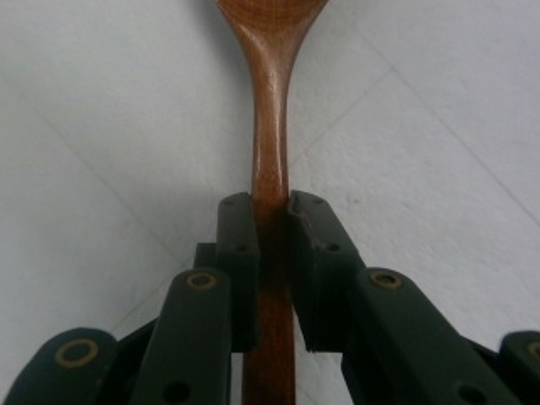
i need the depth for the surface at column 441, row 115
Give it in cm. 12.7
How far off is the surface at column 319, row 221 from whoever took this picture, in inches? 3.2
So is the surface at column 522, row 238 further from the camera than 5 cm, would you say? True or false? true
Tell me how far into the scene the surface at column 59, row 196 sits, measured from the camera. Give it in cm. 11.9
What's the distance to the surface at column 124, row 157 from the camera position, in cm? 12.0
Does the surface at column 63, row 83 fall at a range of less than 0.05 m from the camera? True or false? false
